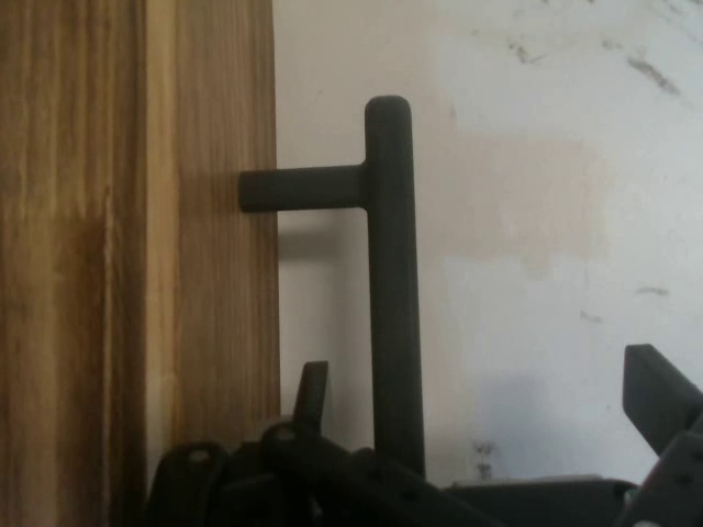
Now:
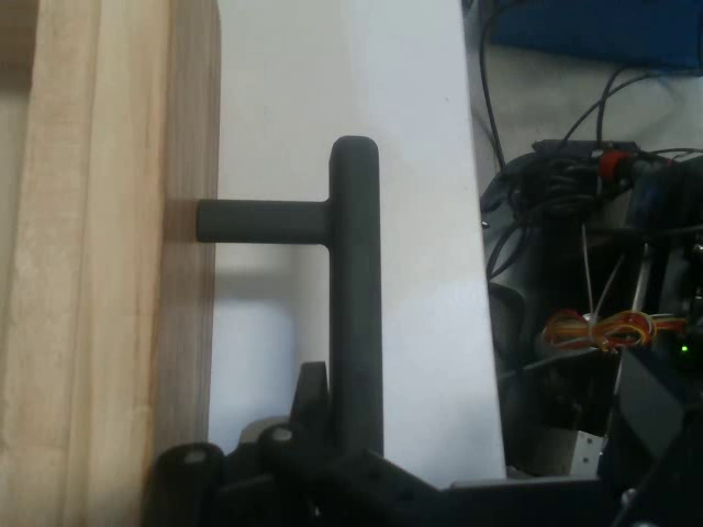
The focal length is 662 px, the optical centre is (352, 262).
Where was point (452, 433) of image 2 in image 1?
out of view
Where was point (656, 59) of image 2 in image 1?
out of view
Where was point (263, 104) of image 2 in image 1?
out of view
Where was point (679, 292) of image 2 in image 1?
out of view
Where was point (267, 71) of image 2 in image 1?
out of view
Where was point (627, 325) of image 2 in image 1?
out of view
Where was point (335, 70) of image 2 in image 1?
out of view
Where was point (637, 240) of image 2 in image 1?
out of view
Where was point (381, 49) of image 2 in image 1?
out of view
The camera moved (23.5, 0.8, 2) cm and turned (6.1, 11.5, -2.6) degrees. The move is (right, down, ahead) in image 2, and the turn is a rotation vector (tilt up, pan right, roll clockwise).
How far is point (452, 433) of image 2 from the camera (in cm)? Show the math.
Match in image 1: out of view, so can't triangulate
Estimated depth: about 26.2 cm
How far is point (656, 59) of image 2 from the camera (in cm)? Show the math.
Match in image 1: out of view, so can't triangulate
Estimated depth: about 92.9 cm
